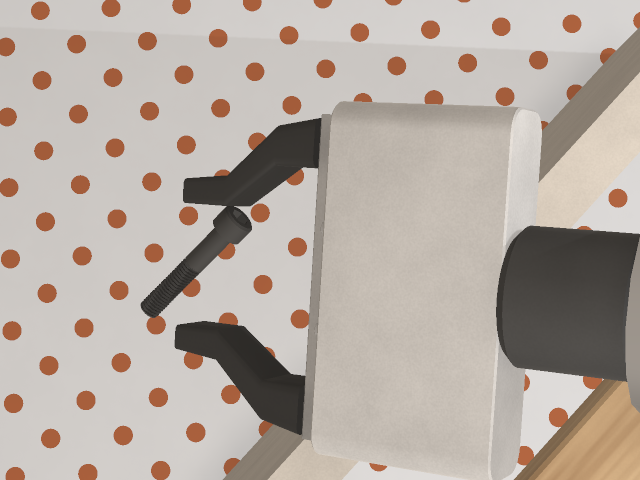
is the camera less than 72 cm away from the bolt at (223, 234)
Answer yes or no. yes
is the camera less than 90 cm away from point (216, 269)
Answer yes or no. no
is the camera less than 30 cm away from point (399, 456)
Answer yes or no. no
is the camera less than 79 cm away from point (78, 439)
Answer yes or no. no
